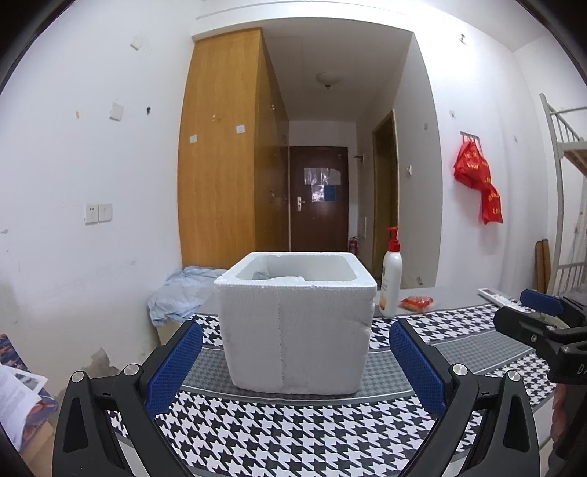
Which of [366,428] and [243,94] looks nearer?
[366,428]

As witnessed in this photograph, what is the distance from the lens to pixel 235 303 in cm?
23.7

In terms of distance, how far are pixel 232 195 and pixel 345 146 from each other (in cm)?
299.5

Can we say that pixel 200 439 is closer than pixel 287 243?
Yes

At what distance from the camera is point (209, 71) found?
3.986 ft

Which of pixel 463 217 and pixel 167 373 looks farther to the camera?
pixel 463 217

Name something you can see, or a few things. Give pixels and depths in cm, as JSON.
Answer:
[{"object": "houndstooth table cloth", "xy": [293, 432], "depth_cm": 20.1}, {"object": "crumpled light blue cloth", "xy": [180, 297], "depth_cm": 114.3}, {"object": "white foam box", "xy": [297, 323], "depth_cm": 23.6}]

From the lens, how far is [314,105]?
2.92 meters

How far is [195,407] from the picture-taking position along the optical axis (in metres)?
0.23

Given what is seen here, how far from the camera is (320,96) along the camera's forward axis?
2580mm

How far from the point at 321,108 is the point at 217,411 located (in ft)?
12.52

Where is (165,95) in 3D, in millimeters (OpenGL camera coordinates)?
(-883, 1087, -1059)

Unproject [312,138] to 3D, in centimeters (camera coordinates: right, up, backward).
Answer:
(31.3, 208.8, -365.5)

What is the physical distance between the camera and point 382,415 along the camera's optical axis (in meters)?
0.21

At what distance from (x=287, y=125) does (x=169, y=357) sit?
4.13m

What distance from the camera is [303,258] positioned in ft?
1.25

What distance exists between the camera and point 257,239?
1571mm

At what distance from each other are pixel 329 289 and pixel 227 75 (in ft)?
5.83
